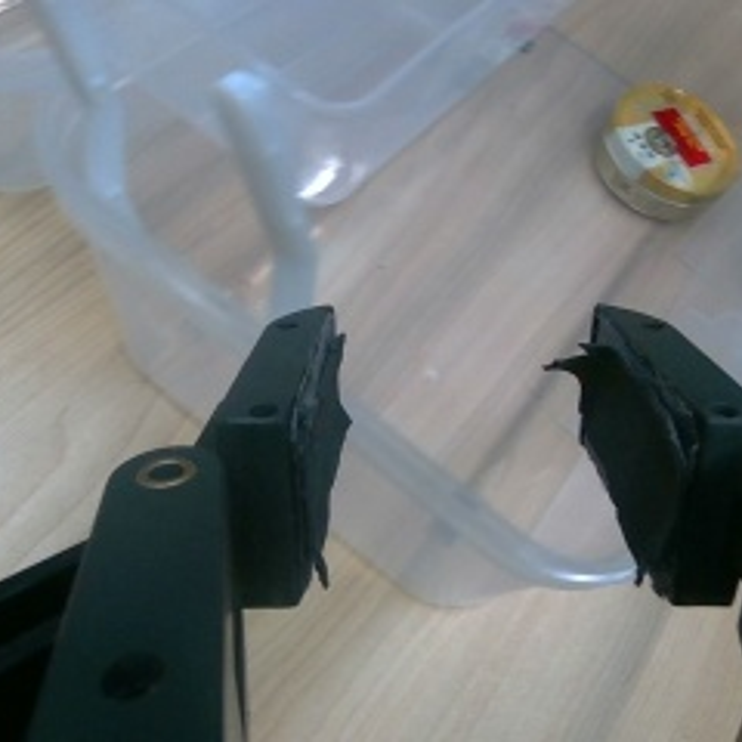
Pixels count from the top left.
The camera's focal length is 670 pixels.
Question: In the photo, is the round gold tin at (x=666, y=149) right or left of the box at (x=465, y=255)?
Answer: Right

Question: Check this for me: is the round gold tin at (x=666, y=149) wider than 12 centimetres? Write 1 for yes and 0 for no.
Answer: 0

